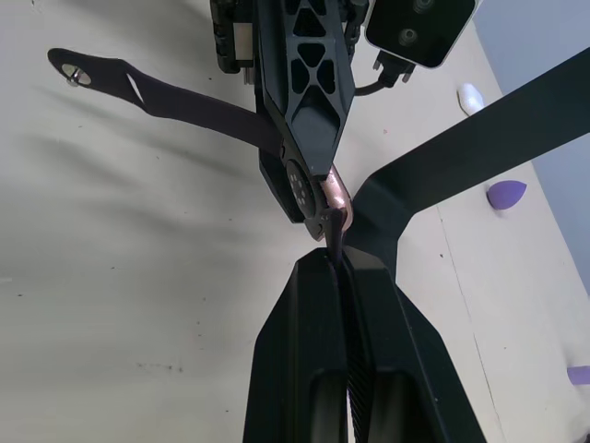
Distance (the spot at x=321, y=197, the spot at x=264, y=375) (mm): 58
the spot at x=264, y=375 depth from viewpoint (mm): 63
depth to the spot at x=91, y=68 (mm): 109
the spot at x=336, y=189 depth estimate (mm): 106
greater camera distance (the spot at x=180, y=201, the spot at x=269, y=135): spot at x=180, y=201
